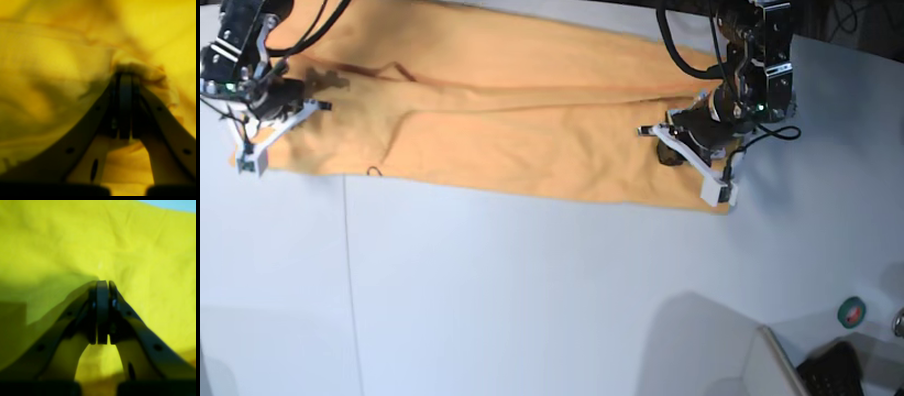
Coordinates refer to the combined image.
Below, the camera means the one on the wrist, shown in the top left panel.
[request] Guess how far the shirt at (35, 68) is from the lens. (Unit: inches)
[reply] Approximately 4.7 inches.
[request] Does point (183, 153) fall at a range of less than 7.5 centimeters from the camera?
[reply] yes
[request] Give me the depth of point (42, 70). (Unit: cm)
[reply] 11.8 centimeters or so.
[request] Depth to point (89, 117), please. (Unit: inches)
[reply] Maybe 3.1 inches.
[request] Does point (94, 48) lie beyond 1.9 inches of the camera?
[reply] yes
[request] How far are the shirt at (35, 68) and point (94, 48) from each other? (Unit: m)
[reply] Straight line: 0.045 meters.
